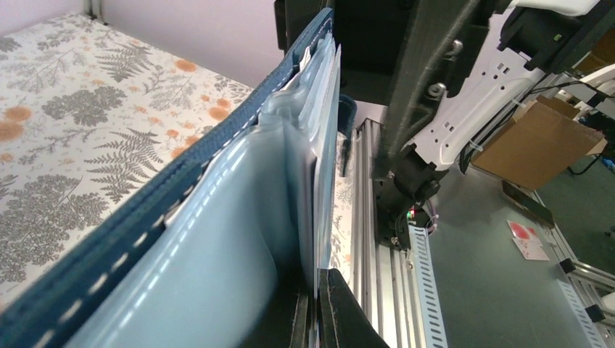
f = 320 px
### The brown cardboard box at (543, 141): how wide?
About 22.0 cm across.

